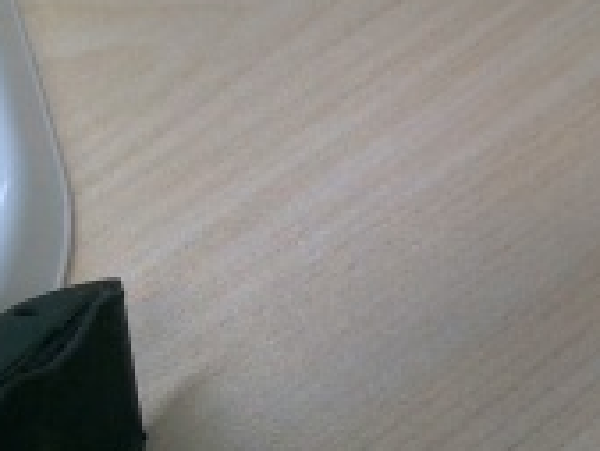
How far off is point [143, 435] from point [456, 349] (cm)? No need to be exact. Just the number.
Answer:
4
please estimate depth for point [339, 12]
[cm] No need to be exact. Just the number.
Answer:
14
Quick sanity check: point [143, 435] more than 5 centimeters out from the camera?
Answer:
Yep.
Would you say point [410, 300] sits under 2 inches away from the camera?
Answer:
Nope.
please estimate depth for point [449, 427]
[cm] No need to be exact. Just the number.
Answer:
10
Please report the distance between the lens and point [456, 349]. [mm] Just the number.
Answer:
104
